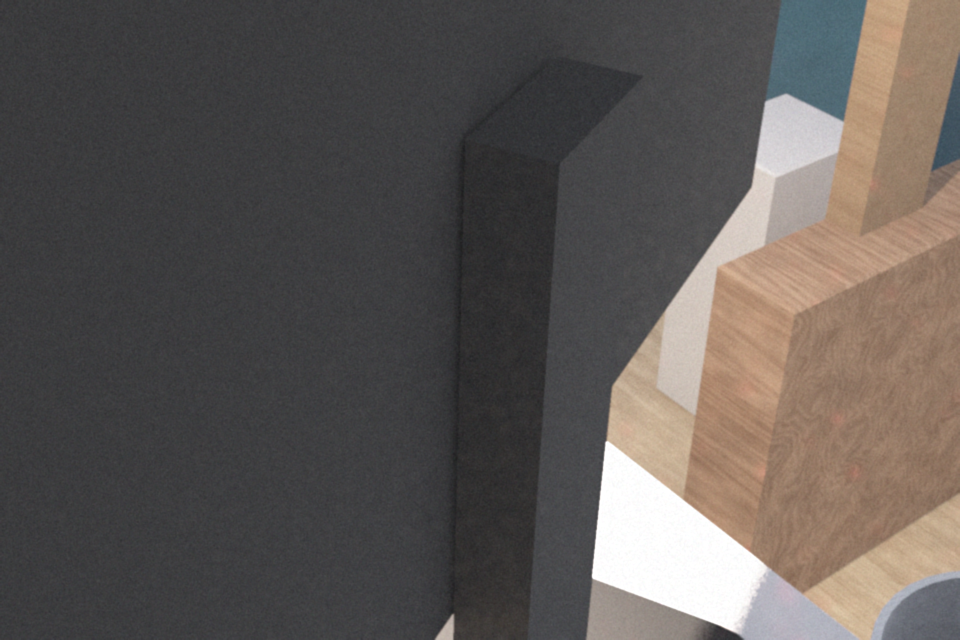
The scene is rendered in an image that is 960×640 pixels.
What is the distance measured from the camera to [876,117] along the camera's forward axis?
5.243ft

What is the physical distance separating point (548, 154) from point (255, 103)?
0.324 ft

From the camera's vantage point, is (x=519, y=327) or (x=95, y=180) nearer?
(x=95, y=180)

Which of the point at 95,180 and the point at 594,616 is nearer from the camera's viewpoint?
the point at 95,180

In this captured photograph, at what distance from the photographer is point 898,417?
6.024 ft

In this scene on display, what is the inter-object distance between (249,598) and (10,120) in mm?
142

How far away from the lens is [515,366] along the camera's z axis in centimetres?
37.1

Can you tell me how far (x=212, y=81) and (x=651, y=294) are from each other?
0.33 meters

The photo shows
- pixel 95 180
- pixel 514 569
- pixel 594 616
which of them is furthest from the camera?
pixel 594 616

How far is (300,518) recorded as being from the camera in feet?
1.05

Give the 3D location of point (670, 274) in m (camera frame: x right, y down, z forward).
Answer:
(0.077, -0.018, 0.569)

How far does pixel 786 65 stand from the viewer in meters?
2.23

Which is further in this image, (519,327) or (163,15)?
(519,327)

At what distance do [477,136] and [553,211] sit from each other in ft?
0.09

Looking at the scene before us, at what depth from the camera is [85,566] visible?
0.25m

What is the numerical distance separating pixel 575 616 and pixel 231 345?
23.6 centimetres

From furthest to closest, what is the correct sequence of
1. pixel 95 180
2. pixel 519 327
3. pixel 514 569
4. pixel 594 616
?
pixel 594 616, pixel 514 569, pixel 519 327, pixel 95 180

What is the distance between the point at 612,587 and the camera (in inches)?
23.31

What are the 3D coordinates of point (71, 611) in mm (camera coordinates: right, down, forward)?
(-71, 51, 247)

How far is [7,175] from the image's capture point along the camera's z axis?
20.1cm

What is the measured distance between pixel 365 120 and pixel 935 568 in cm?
183.2

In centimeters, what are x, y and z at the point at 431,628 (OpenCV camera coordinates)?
(-1.5, 9.3, 42.4)

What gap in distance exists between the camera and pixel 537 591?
1.377 feet
